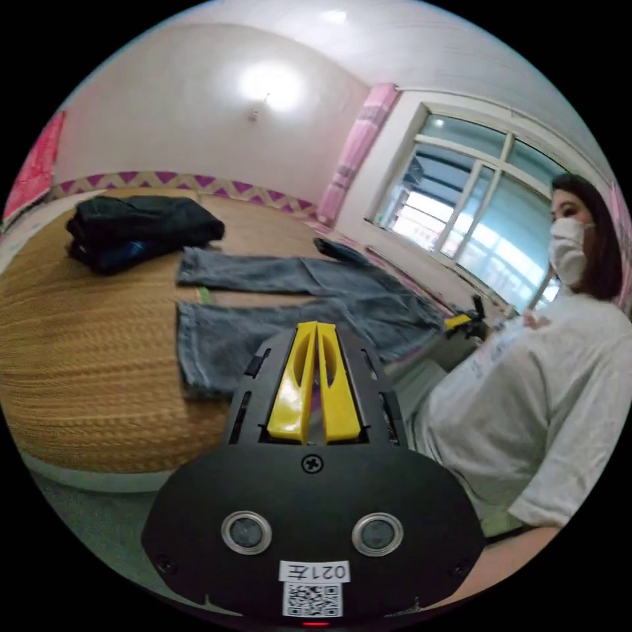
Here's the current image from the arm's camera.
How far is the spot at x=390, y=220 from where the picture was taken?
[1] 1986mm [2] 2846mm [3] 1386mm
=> 1
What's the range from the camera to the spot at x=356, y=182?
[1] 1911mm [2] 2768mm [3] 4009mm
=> 1
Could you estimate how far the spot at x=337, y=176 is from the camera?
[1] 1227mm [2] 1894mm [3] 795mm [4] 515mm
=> 2
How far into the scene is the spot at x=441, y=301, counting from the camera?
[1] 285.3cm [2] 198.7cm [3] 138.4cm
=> 3
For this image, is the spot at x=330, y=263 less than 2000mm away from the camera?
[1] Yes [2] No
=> 1
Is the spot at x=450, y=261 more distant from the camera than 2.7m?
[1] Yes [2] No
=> 2
